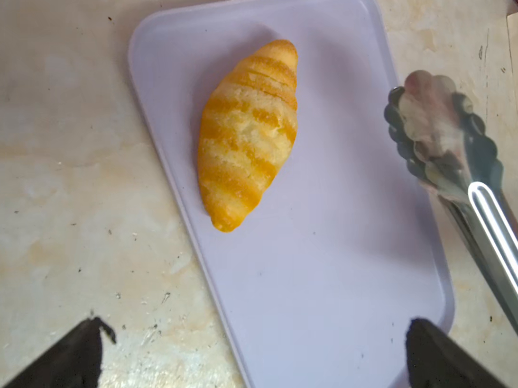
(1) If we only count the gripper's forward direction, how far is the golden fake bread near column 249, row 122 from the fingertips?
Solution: 0.131 m
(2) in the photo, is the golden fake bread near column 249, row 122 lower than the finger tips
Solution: no
